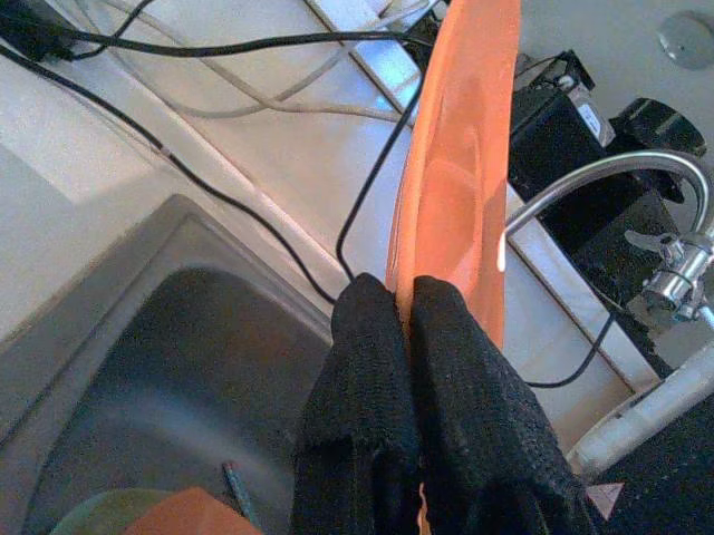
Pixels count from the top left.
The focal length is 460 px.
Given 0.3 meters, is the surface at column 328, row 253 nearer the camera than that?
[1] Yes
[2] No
2
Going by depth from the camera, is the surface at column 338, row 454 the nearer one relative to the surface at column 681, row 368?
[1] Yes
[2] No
1
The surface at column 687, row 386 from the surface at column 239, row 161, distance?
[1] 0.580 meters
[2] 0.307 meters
1
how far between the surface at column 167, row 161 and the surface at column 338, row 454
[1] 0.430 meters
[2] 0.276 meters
1
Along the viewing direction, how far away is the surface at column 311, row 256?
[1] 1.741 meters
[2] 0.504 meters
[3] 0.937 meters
2
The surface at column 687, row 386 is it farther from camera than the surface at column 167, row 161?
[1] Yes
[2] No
1
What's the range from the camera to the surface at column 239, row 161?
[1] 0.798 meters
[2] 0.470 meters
2
